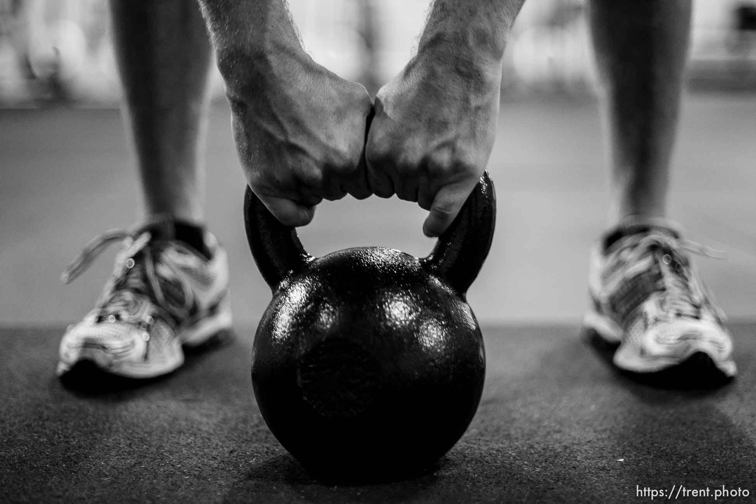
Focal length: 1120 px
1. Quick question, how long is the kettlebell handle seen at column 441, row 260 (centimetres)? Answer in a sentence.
It measures roughly 20.6 centimeters.
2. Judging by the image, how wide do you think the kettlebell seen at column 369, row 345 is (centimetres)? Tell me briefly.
Probably around 18.6 centimeters.
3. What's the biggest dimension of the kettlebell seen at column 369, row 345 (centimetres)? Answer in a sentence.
That's around 27.7 centimeters.
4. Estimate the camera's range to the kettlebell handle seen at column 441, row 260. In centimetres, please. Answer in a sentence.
It's 94.9 centimeters away.
